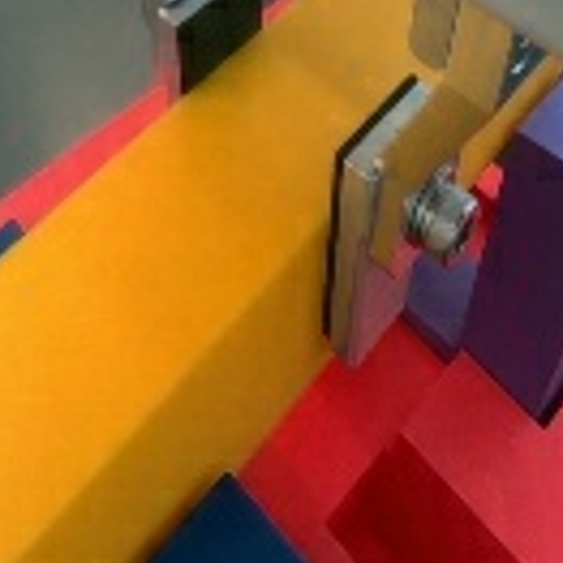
<question>Give the 3D distance separating the spot at (x=328, y=122) and the spot at (x=6, y=419).</question>
<answer>approx. 7.1 centimetres</answer>
<question>Of the spot at (x=260, y=427) and the spot at (x=522, y=143), which sits deeper in the scene?</question>
<answer>the spot at (x=522, y=143)</answer>
<question>What's the camera's distance to the spot at (x=328, y=122)?</question>
<answer>approx. 13.0 centimetres</answer>
<question>Checking: how far is the spot at (x=462, y=328) from my camera right now?</question>
<answer>approx. 22.5 centimetres</answer>
<question>How far from the camera would you say the spot at (x=122, y=36) is?</question>
<answer>approx. 36.1 centimetres</answer>
<question>What distance is the spot at (x=53, y=431) from the camera at?</question>
<answer>approx. 9.3 centimetres</answer>
